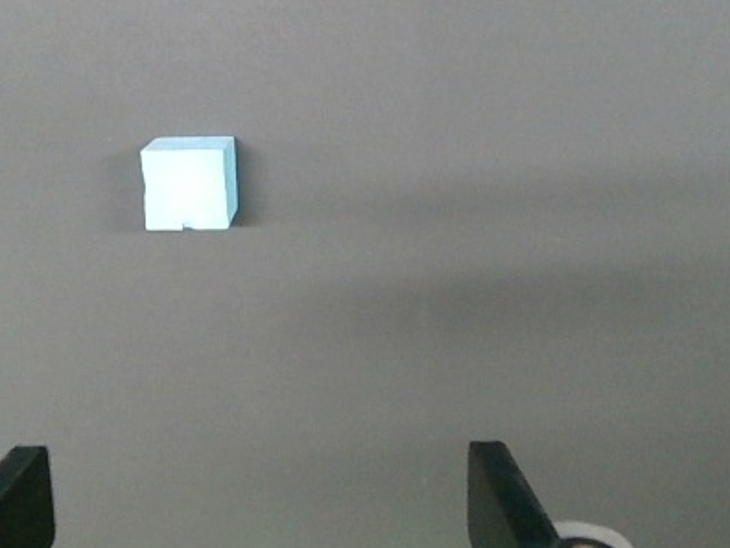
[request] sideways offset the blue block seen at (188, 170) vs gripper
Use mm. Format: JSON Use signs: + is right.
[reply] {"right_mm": -75}
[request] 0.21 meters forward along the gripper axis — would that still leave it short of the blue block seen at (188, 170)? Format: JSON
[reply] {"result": true}
